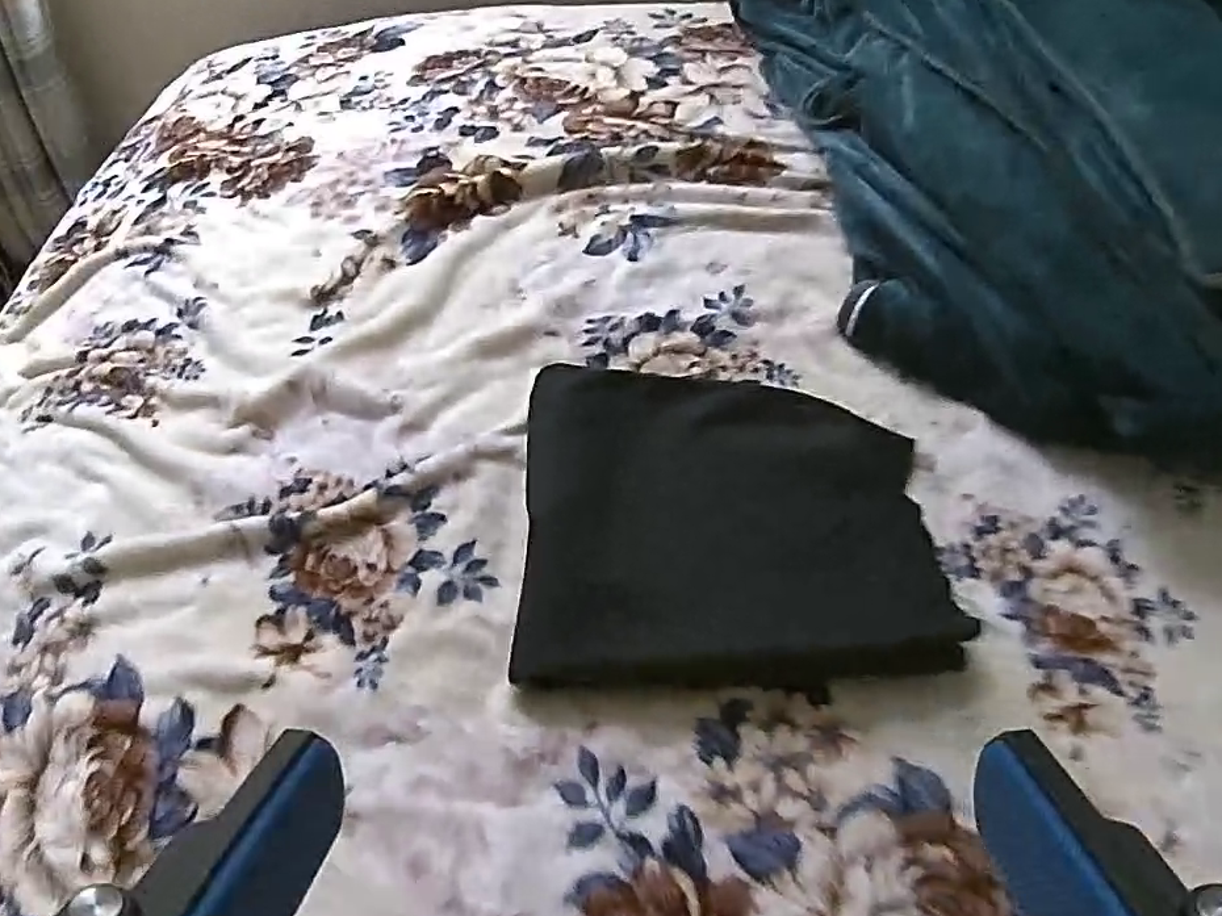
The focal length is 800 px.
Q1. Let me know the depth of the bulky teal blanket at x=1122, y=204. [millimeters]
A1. 567 mm

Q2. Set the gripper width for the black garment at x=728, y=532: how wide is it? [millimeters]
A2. 290 mm

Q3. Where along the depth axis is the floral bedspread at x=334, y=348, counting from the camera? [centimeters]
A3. 65.7 cm

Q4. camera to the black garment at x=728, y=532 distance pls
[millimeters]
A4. 546 mm

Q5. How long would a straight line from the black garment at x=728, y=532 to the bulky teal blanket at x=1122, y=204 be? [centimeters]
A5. 44.5 cm

